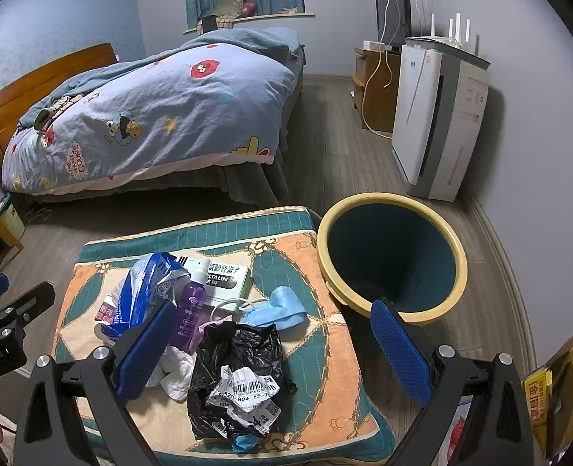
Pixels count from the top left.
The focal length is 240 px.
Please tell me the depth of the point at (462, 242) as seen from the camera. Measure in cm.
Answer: 67.8 cm
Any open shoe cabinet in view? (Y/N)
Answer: N
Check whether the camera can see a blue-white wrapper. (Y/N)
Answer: Y
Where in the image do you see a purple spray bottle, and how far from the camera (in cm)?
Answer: (189, 313), 27.7 cm
